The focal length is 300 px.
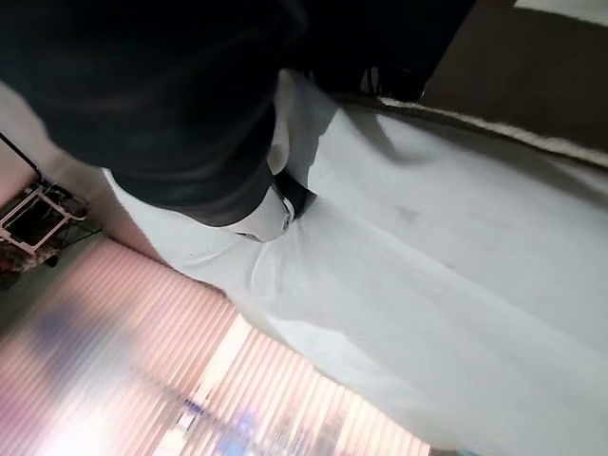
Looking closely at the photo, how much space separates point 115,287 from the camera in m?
2.014

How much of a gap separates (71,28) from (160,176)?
3.9cm

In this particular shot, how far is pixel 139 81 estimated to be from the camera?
0.062 meters

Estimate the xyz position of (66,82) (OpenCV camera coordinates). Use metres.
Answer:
(-0.045, -0.032, 0.060)

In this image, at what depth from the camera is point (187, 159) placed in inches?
3.18

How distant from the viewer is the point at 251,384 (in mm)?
1637

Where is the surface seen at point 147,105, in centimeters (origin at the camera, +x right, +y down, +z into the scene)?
(-3.2, -3.0, 6.7)

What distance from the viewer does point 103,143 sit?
77 millimetres

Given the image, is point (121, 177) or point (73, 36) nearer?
point (73, 36)

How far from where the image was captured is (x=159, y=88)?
0.065m

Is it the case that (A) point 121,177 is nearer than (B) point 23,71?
No

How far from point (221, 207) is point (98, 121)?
0.041 m

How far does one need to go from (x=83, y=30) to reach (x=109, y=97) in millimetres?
13

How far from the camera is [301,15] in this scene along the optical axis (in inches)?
3.26

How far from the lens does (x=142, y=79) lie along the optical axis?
0.062 metres

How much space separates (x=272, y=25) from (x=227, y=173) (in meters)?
0.040

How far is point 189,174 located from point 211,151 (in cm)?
1.0

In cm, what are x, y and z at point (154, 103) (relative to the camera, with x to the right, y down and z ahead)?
(-3.0, -3.1, 6.7)

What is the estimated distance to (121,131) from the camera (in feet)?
0.239
